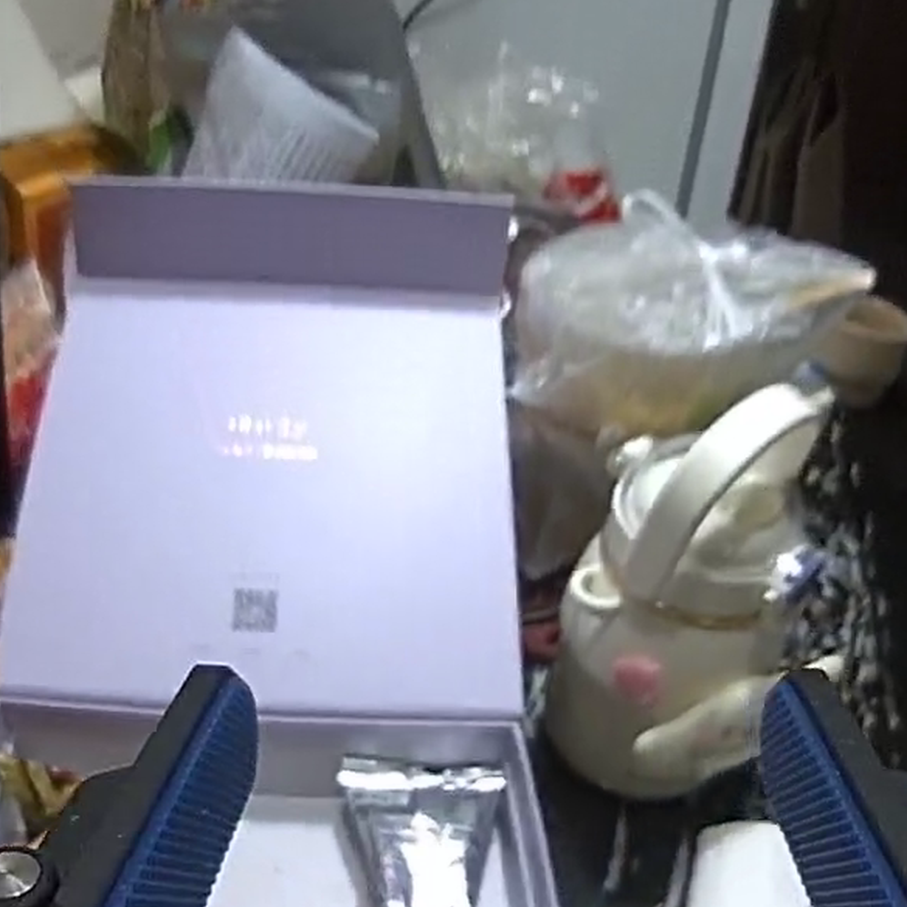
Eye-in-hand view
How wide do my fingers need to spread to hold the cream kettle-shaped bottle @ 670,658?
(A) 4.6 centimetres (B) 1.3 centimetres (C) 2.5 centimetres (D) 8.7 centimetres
(D) 8.7 centimetres
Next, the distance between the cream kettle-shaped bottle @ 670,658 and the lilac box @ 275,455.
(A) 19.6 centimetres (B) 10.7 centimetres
(A) 19.6 centimetres
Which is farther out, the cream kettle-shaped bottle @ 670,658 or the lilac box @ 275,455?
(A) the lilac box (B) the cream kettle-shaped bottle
(A) the lilac box
